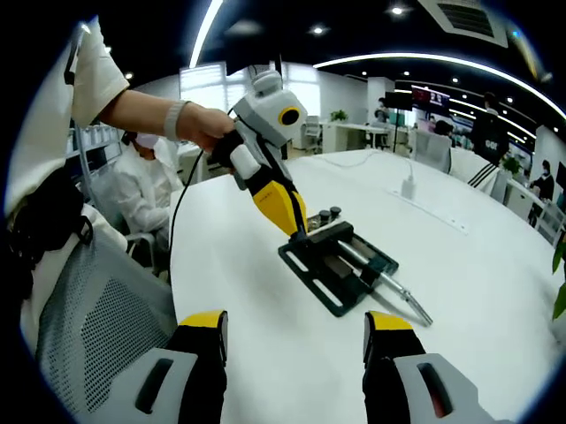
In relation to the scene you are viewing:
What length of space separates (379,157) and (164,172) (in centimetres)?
117.0

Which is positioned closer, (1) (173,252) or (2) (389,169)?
(1) (173,252)

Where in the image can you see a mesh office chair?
[97,336]

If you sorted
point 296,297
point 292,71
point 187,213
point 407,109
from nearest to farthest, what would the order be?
point 296,297 < point 187,213 < point 407,109 < point 292,71

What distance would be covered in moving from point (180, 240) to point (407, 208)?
0.544 m

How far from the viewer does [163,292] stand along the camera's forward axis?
227 millimetres

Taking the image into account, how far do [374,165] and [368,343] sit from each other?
811mm

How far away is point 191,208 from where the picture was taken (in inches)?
18.00

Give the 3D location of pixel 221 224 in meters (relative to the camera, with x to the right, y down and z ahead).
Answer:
(-0.151, 0.000, 0.385)

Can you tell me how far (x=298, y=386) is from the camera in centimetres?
13.5

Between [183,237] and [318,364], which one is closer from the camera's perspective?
[318,364]

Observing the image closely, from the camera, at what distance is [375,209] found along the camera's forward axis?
0.418 metres

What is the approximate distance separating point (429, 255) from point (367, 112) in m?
6.503

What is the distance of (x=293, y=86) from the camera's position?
398.6cm

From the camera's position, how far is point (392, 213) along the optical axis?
1.324ft

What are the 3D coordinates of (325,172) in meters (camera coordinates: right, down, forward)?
(0.123, -0.189, 0.652)

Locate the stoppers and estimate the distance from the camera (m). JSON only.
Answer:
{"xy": [325, 214], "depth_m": 0.278}

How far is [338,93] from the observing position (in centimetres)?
444.4

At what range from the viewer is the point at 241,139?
0.599 feet
